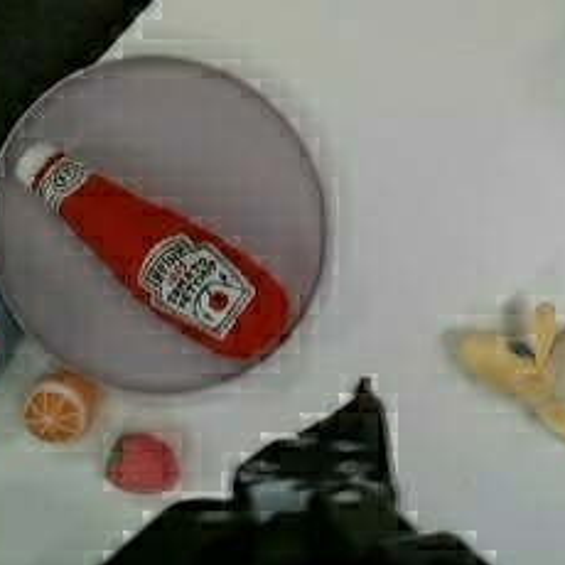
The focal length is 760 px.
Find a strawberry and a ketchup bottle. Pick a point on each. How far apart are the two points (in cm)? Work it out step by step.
Strawberry: pixel (141, 463), depth ≈ 55.7 cm
Ketchup bottle: pixel (158, 266), depth ≈ 52.8 cm
Difference across the image ≈ 14.5 cm
Depth difference = 55.7 - 52.8 = 2.9 cm
Straight-line distance = sqrt(difference across the image^2 + depth difference^2) = sqrt(14.5^2 + 2.9^2) = 14.8 cm
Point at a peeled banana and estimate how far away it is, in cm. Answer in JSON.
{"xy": [536, 359], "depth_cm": 58.0}
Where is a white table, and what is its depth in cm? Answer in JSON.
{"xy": [494, 158], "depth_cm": 59.9}
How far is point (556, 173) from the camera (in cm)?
60.0
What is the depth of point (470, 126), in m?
0.599
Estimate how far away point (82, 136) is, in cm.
59.1
